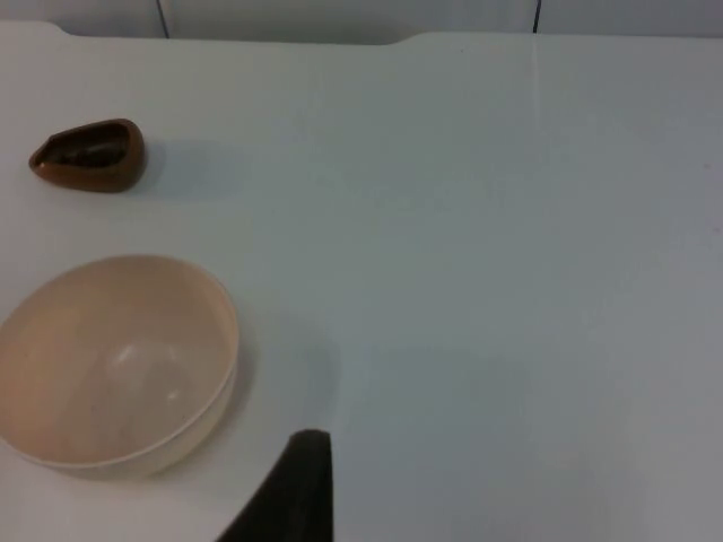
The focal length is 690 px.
Physically, the small brown rounded-triangle cup is about 3.7 in in length.
Looking at the pale peach plastic bowl and the small brown rounded-triangle cup, the camera sits closer to the pale peach plastic bowl.
